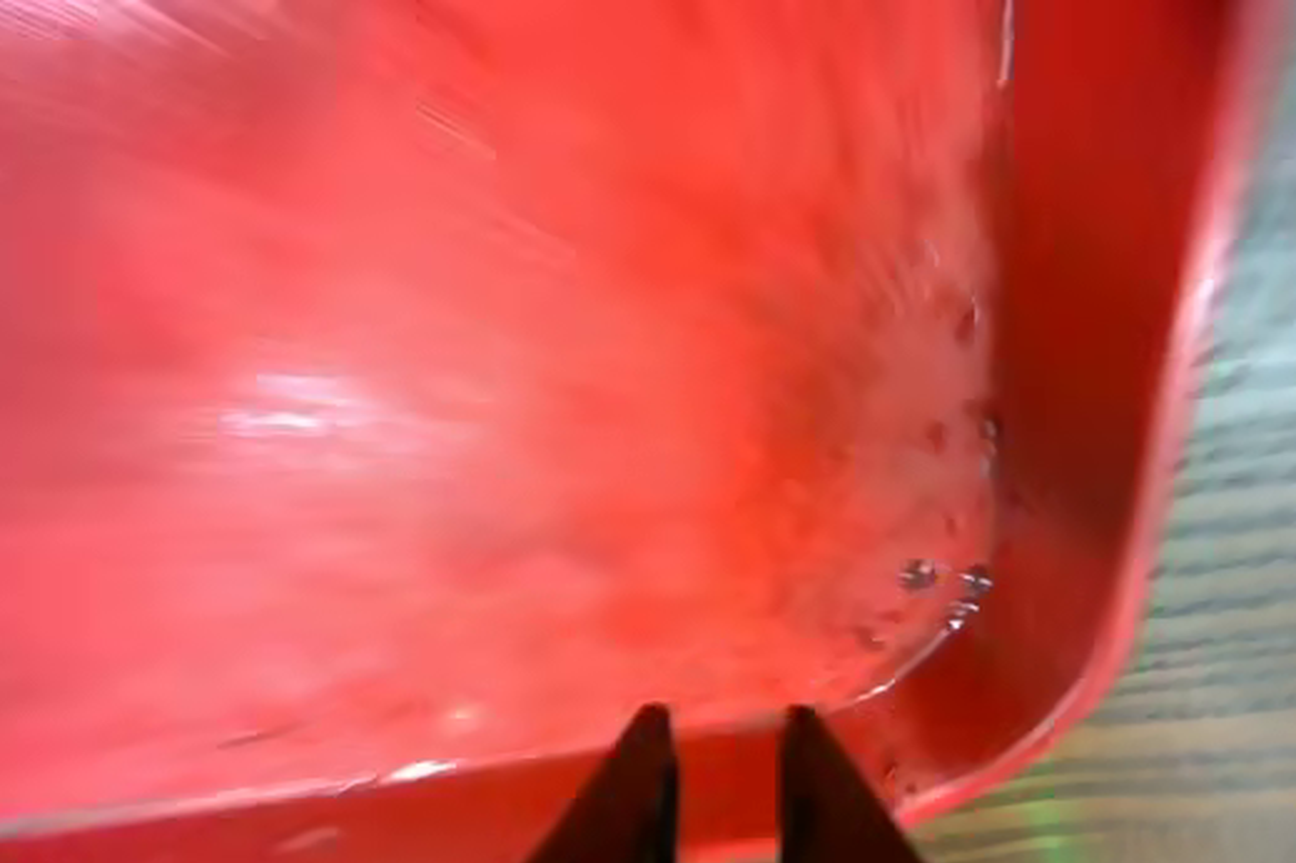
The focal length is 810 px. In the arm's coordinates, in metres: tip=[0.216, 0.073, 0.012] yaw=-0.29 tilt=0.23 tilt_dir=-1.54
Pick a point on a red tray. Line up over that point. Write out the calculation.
Red tray: at (305, 657)
Where the gripper would land: (717, 615)
Offset right in the picture ≈ -0.057 m
Offset up in the picture ≈ -0.007 m
Picture right, in the arm's axes = (cos(yaw), sin(yaw)) = (cos(-0.29), sin(-0.29)) = (0.958, -0.286)
Picture up, in the arm's axes = (-sin(yaw), cos(yaw)) = (0.286, 0.958)
Move = offset right · picture right + offset up · picture up = -0.057 · (0.958, -0.286) + (-0.007) · (0.286, 0.958) = (-0.057, 0.010) m
Target = tip + move = (0.216, 0.073) + (-0.057, 0.010) = (0.159, 0.083) m
Distance to move = √((-0.057)² + 0.010²) = 0.058 m
Lined up before the move (within 0.02 m)? 0.058 ≥ 0.02, so no
